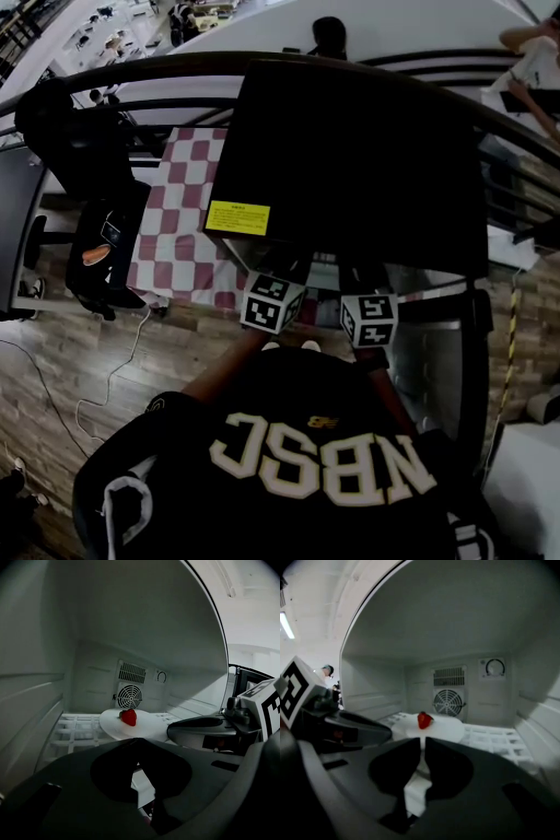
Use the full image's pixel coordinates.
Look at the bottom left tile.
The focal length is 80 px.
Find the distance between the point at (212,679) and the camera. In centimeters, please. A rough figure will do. approximately 20 cm
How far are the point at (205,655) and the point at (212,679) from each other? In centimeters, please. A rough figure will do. approximately 11 cm
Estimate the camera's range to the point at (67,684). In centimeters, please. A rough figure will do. approximately 14 cm
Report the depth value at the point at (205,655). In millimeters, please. approximately 133 mm
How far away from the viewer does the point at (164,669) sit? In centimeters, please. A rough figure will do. approximately 29 cm
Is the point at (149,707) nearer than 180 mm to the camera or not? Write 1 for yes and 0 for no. 0
